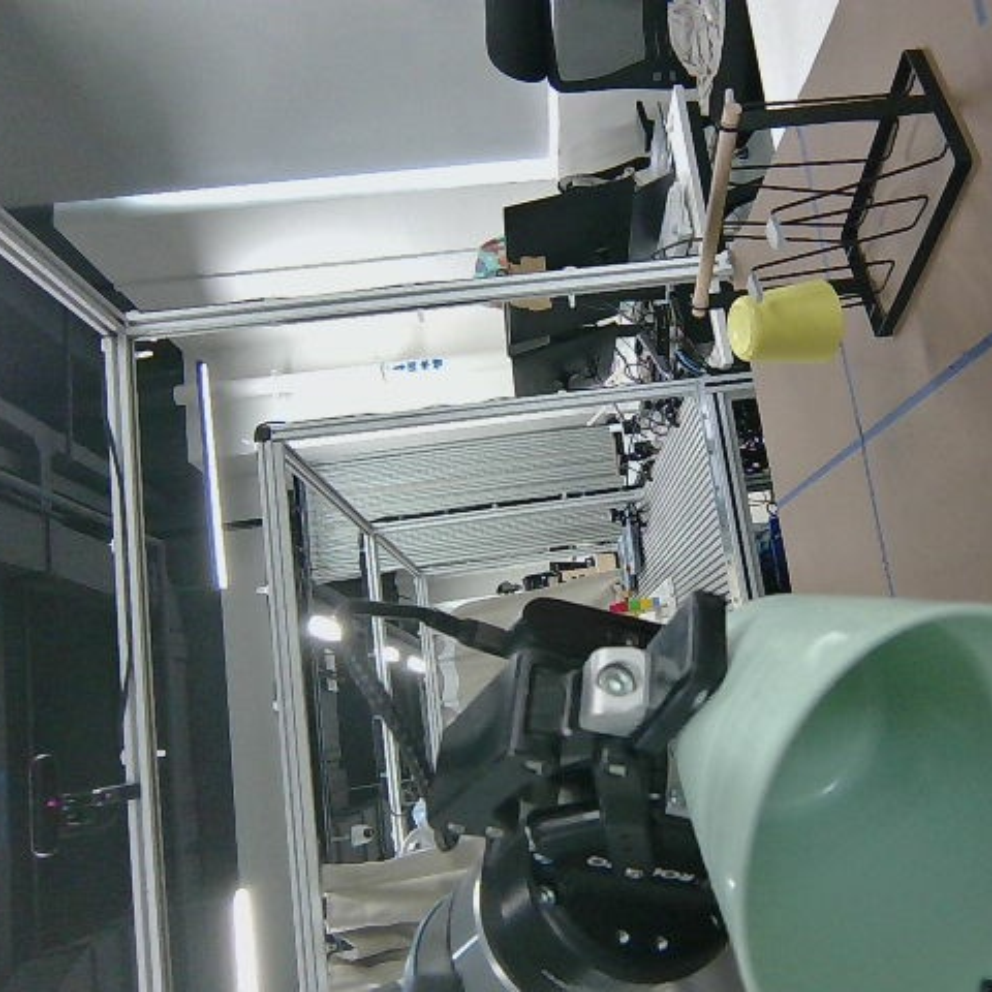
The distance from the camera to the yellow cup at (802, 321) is 846 mm.
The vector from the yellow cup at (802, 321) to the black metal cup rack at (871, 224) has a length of 155 mm.
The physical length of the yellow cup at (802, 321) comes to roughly 101 mm.
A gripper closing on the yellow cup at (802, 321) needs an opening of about 67 mm.
